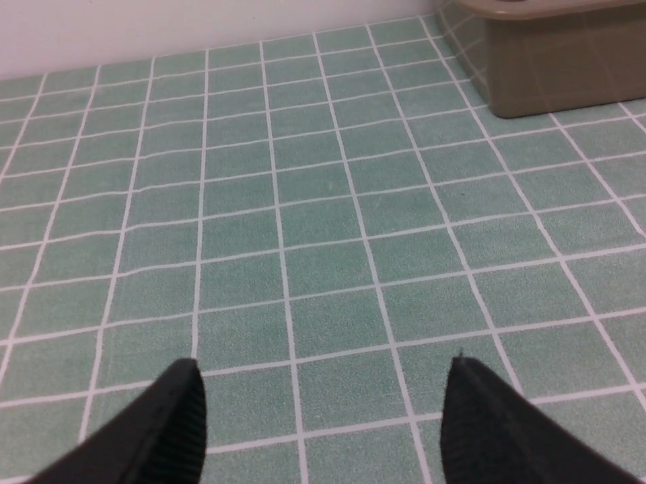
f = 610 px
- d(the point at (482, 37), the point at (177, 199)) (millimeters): 219
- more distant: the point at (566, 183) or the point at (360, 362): point at (566, 183)
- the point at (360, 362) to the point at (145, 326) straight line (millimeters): 114
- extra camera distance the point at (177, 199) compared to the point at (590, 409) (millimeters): 131
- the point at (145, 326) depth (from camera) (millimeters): 313
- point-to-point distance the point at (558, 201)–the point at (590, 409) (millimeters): 138
